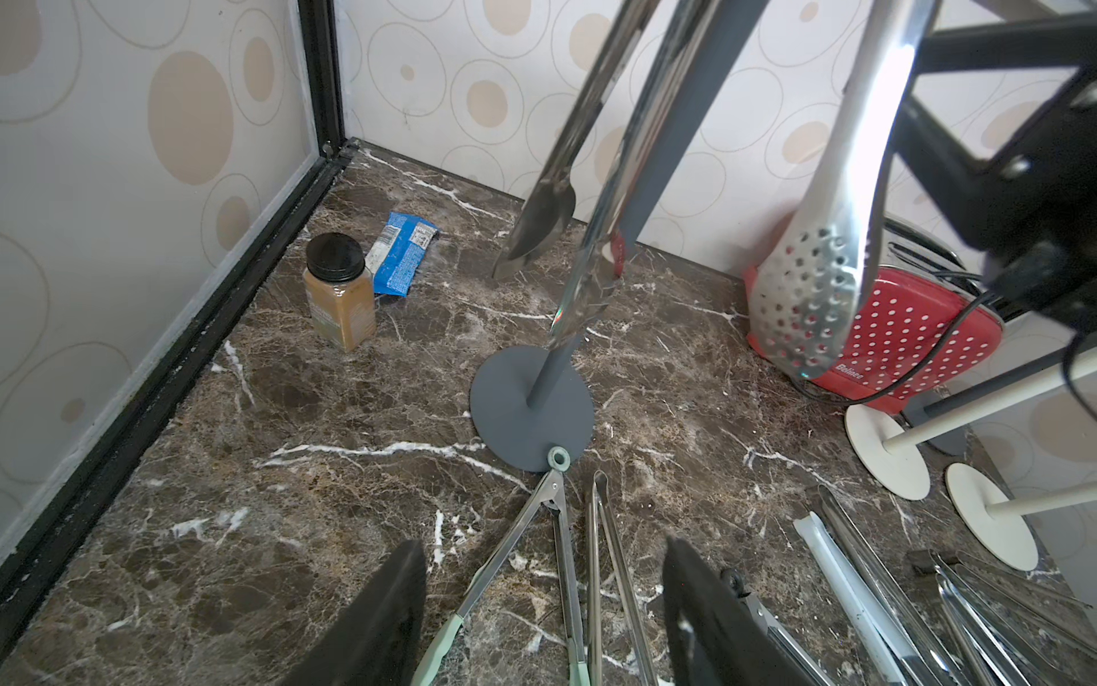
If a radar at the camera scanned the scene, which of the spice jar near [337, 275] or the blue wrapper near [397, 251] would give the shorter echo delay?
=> the spice jar
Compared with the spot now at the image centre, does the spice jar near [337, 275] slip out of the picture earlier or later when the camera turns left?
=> later
